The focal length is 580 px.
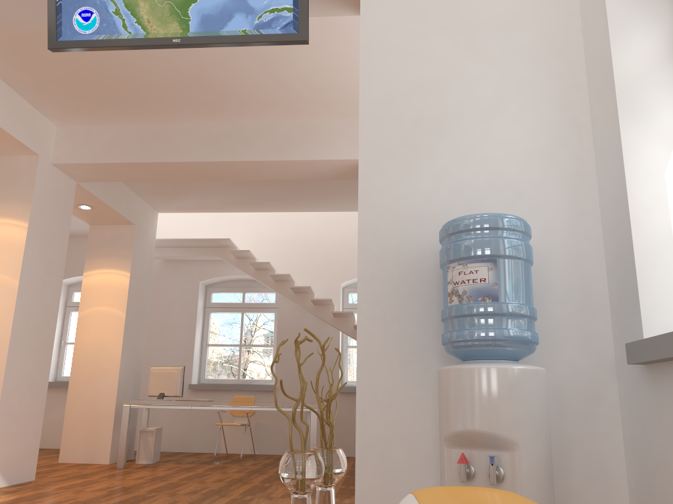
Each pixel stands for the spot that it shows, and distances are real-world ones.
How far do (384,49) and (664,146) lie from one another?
54.8 inches

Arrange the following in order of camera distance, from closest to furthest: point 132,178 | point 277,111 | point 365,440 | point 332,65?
1. point 365,440
2. point 332,65
3. point 277,111
4. point 132,178

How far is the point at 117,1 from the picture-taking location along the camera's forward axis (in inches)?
121

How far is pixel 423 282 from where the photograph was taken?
2.68 m

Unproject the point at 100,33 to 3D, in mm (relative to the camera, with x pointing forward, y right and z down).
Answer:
(3071, -1241, -1155)

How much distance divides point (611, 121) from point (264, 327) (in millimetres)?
9343

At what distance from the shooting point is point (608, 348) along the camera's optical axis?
2537 mm

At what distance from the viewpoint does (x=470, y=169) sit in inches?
110

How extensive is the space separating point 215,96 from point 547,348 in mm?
3782

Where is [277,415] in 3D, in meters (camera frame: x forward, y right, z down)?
(8.81, -0.90, 2.48)

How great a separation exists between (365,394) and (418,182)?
103 centimetres

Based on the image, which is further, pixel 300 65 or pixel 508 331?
pixel 300 65

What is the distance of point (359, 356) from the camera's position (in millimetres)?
2615

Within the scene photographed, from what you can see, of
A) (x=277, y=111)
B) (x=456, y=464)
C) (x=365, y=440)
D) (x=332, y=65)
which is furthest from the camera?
(x=277, y=111)

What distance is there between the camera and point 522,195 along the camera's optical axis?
274 centimetres

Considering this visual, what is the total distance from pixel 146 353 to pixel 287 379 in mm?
2301

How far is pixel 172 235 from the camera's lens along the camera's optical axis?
968cm

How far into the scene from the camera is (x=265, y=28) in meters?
3.00

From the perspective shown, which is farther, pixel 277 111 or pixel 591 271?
pixel 277 111

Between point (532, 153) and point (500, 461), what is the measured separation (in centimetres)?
146

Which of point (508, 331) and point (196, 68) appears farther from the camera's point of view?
point (196, 68)

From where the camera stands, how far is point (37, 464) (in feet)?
22.1

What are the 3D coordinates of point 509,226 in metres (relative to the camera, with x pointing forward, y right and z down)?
(2.27, 0.67, -0.10)
